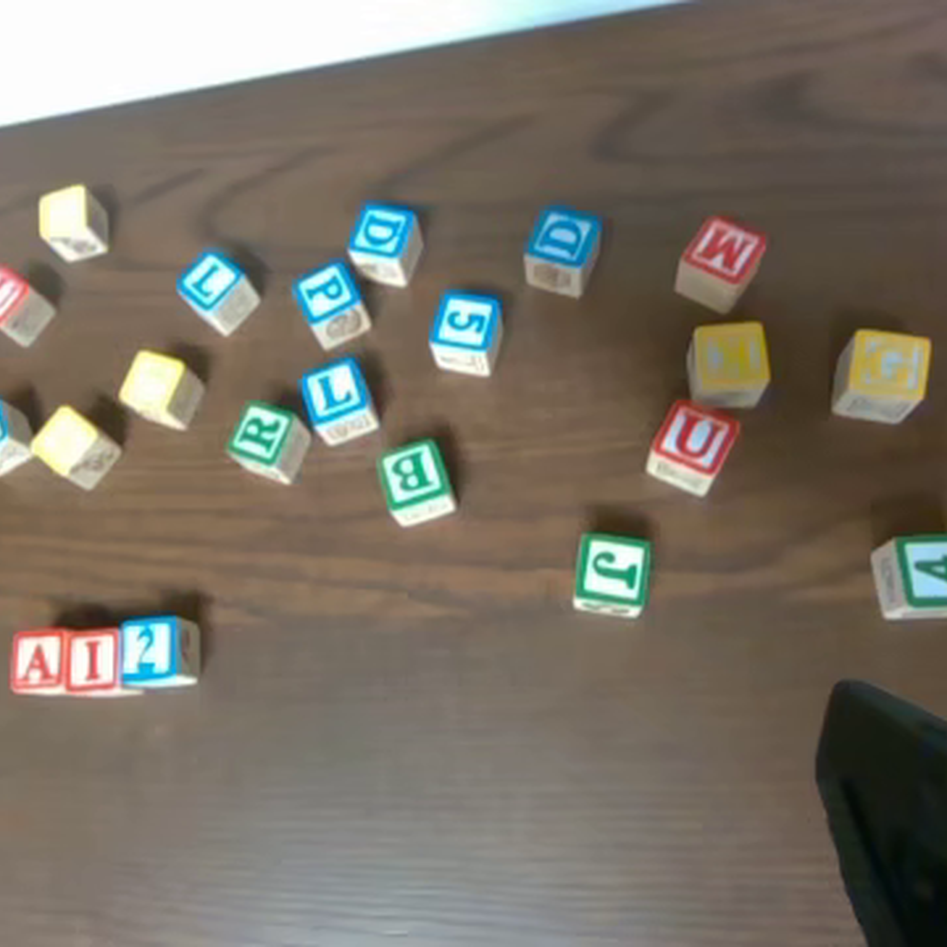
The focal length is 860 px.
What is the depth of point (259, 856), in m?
0.40
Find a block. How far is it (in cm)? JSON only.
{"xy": [882, 359], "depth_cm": 37.8}
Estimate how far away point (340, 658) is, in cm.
42.2
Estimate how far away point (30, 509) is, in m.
0.49
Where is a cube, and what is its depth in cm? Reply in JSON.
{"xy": [929, 574], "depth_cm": 34.7}
